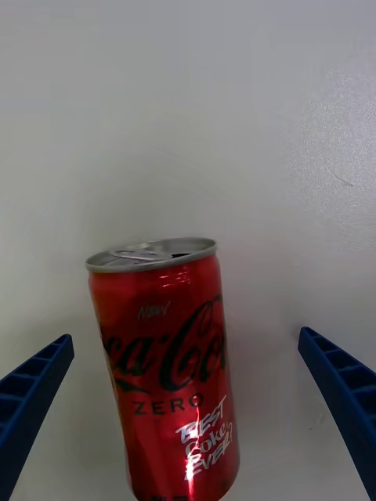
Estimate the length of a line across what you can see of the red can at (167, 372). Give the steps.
Physical size ≈ 4.5 cm
Endpoints: (111, 381), (226, 364)
Size in the image = sqrt((226 - 111)^2 + (381 - 364)^2) = 116 px
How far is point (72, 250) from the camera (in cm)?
16.5
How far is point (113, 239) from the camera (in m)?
0.16
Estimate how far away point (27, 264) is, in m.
0.17
